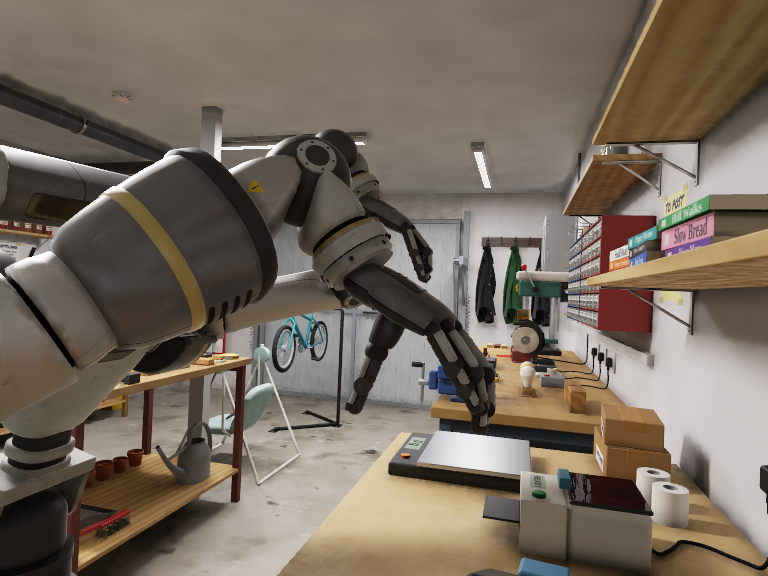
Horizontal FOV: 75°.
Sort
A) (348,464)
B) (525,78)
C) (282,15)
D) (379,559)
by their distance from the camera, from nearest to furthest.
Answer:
(379,559) < (282,15) < (525,78) < (348,464)

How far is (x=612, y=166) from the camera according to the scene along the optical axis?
5.375ft

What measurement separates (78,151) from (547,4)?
4.054 metres

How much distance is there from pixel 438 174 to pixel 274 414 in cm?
280.8

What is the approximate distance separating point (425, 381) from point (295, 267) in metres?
4.215

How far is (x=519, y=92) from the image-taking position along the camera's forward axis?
268.4cm

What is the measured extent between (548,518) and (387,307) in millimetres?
607

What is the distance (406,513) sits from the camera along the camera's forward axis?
924 mm

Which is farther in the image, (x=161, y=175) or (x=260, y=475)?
(x=260, y=475)

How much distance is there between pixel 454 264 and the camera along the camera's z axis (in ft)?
17.728

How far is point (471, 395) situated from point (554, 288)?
10.763 ft

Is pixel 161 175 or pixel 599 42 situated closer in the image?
pixel 161 175

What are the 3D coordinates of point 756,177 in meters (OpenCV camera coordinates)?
(0.673, -0.200, 0.913)

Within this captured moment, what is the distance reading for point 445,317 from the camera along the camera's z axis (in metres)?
0.365

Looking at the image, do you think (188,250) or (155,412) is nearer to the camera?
(188,250)

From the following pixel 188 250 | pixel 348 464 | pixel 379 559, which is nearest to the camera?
pixel 188 250

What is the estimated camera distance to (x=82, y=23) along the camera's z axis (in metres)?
2.153

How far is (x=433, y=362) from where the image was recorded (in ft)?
17.860

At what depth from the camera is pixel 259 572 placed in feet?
7.322

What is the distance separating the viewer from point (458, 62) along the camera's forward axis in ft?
7.765

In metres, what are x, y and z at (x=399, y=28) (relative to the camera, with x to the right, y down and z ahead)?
(0.064, -1.070, 2.084)

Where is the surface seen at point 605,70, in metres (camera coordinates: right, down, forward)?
(1.046, -1.027, 2.385)

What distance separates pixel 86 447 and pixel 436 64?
3.629 metres
